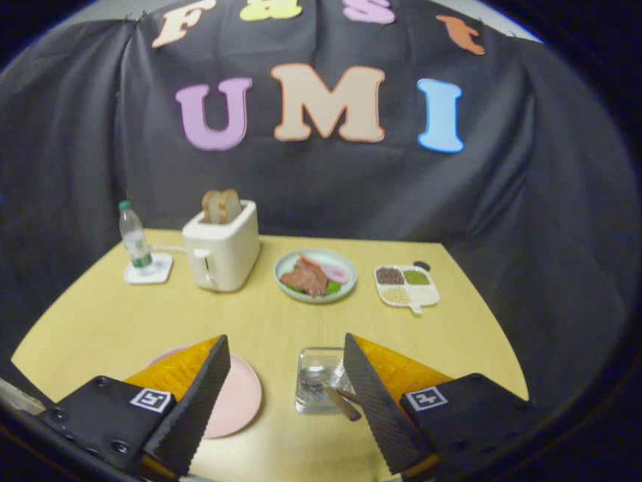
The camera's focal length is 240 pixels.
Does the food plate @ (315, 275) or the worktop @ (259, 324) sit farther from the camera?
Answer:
The food plate
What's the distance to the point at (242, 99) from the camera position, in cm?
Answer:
62.7 cm
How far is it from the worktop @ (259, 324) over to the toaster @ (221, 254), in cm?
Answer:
18.4 cm
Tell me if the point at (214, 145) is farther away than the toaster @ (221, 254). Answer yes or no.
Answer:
Yes
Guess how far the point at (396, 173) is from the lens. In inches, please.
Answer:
29.3 in
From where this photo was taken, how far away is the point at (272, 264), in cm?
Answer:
65.3 cm
